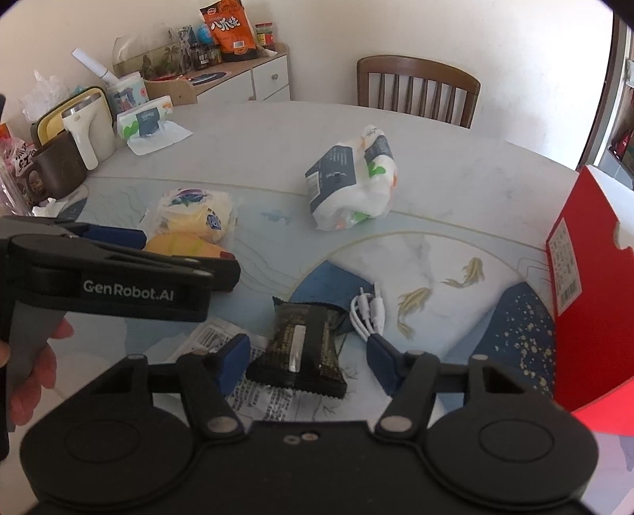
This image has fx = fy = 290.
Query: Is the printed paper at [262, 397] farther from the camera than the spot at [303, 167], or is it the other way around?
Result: The spot at [303, 167], by depth.
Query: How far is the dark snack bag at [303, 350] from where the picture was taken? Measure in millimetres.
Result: Somewhere near 145 mm.
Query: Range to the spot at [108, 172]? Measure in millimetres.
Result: That's 404 mm.
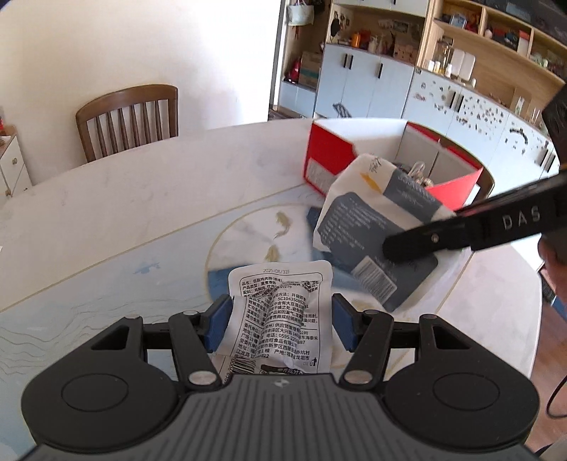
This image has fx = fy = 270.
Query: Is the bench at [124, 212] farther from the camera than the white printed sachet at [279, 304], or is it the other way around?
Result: The bench, by depth.
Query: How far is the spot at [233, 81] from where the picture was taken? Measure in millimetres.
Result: Somewhere near 1144 mm.
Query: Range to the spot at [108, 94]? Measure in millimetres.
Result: That's 778 mm.
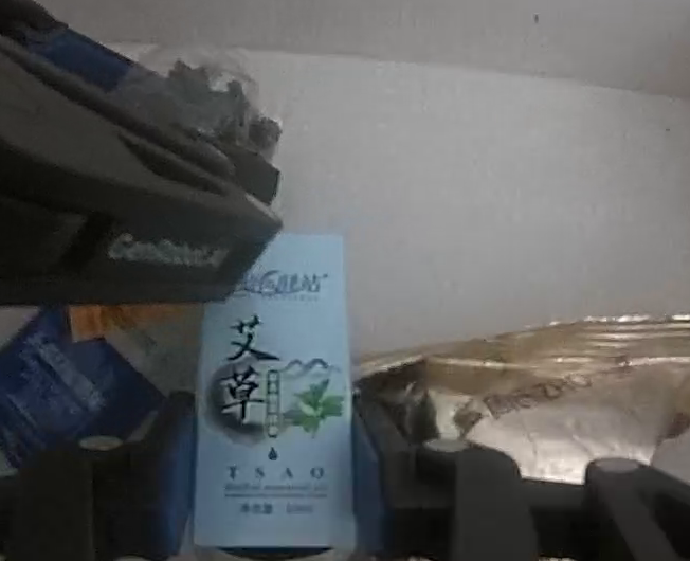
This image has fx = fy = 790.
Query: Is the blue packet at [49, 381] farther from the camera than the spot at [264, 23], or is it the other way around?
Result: The spot at [264, 23], by depth.
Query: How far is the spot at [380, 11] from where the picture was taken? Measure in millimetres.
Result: Somewhere near 227 mm.
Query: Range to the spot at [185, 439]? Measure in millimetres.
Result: That's 118 mm.
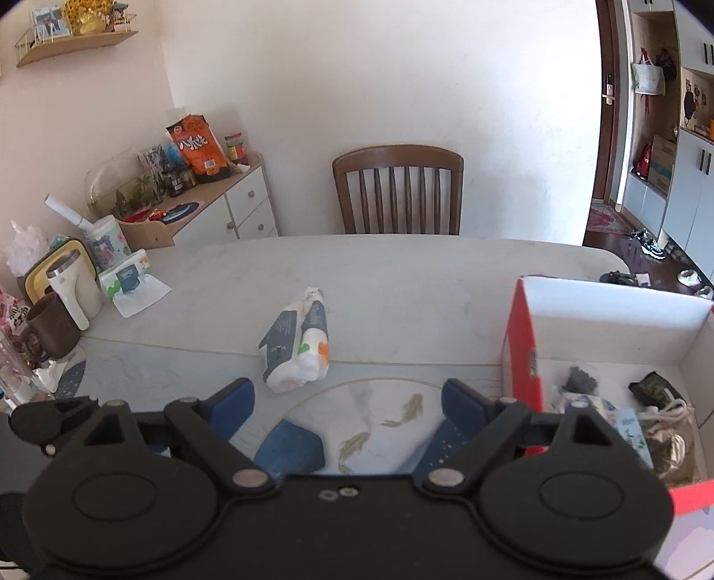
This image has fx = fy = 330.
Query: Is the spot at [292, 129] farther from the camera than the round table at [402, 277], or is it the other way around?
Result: The spot at [292, 129], by depth.
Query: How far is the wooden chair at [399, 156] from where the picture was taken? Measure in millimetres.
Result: Somewhere near 1041 mm.
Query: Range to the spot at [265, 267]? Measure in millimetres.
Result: That's 568 mm.
